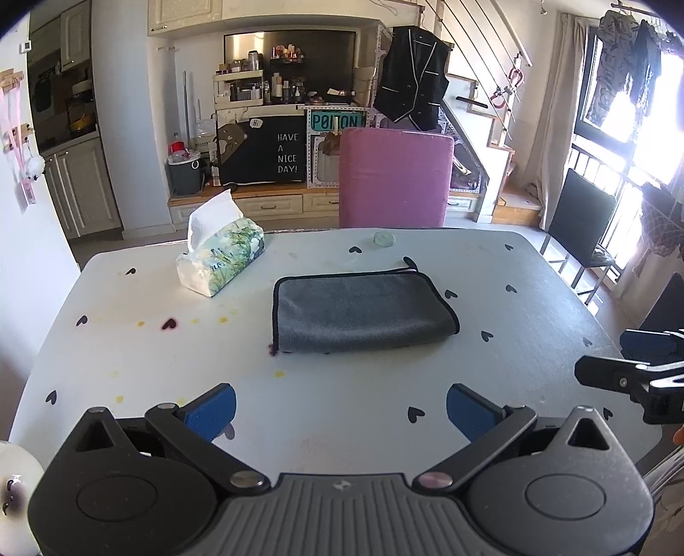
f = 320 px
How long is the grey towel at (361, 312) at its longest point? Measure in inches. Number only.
11.6
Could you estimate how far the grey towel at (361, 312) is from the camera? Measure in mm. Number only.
529
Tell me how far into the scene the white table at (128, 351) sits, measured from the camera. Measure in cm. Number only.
44.5
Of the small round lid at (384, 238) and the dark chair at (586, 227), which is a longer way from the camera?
dark chair
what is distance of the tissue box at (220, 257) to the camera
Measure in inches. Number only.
21.1
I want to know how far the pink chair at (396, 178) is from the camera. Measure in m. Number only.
1.866
